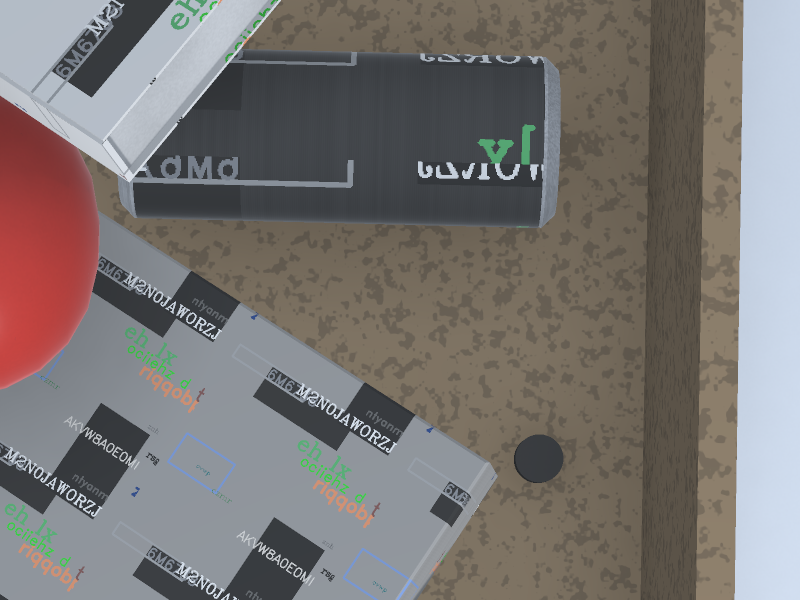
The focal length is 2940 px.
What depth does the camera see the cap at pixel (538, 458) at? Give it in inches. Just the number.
36.2

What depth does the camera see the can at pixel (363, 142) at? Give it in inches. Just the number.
34.9

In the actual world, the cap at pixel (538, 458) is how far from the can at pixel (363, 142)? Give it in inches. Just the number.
4.6

